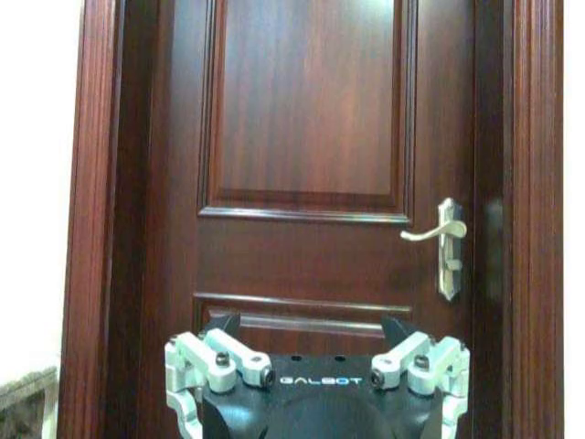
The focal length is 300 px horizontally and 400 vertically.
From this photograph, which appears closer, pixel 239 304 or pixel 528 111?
pixel 528 111

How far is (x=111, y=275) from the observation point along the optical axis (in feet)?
1.809

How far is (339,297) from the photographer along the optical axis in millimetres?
602

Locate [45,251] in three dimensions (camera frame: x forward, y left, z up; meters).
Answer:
(0.570, 0.492, -0.040)

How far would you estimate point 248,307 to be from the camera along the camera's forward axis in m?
0.622

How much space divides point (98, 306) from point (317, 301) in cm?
41.2

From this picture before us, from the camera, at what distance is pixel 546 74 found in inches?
18.34

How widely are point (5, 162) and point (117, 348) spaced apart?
36.9 centimetres

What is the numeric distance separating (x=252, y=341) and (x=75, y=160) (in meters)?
0.429

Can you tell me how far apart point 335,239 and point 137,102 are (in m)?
0.459

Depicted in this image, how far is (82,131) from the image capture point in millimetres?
552

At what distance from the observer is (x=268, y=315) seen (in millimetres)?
617

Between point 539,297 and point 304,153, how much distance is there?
1.449 feet

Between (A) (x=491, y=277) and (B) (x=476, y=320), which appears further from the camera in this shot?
(B) (x=476, y=320)

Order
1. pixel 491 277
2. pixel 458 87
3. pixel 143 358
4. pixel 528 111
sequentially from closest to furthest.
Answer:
1. pixel 528 111
2. pixel 491 277
3. pixel 458 87
4. pixel 143 358

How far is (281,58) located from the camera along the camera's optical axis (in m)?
0.633

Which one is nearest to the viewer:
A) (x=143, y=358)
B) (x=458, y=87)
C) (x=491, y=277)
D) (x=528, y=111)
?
(x=528, y=111)

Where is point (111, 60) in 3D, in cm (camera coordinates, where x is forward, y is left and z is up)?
(55.2, 35.2, 23.0)

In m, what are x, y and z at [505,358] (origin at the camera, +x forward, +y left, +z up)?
(0.474, -0.334, -0.163)

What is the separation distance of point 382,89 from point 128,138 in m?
0.517

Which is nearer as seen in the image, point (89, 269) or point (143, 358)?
point (89, 269)

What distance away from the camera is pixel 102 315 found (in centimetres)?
54.4

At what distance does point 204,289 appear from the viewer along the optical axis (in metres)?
0.632
